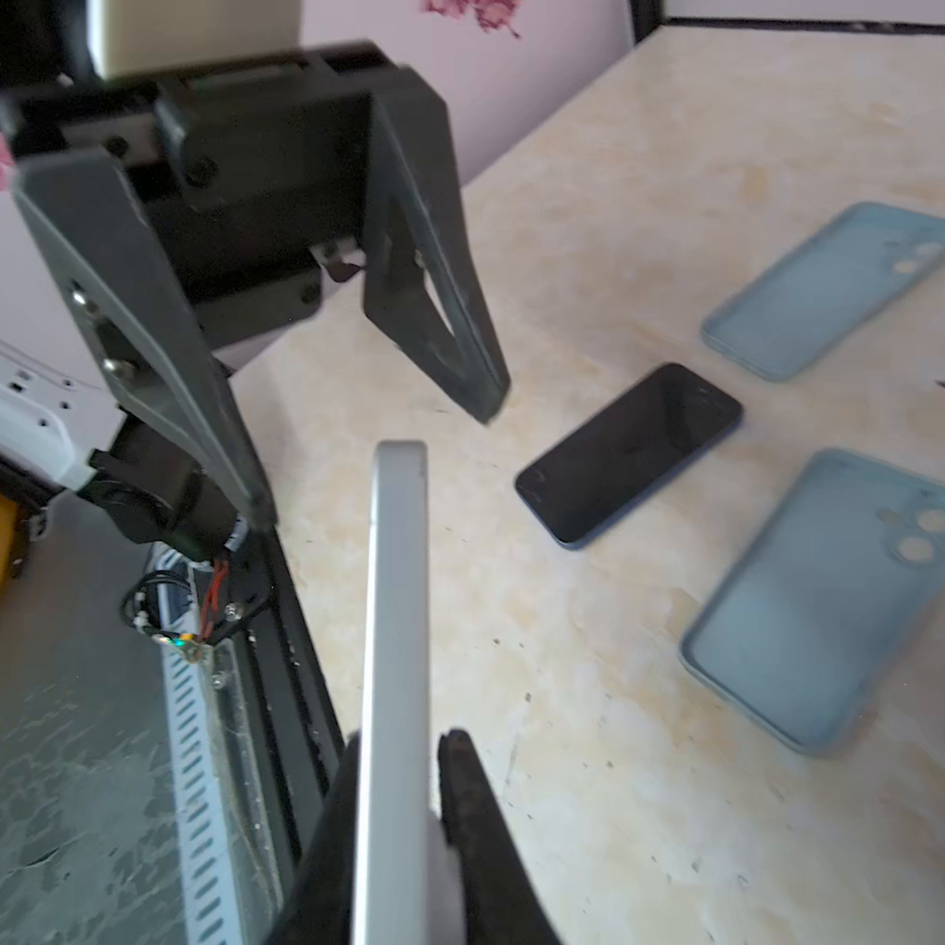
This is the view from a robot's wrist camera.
When the blue-grey case at (880,247) is moved to the phone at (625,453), does it go right or left in the photo?
(A) right
(B) left
(B) left

Can you confirm whether the phone is wider than 10 cm?
(A) Yes
(B) No
(B) No

Up or down in the image: which way must the phone move to reach the blue-grey case at (880,247)?
(A) up
(B) down
(A) up

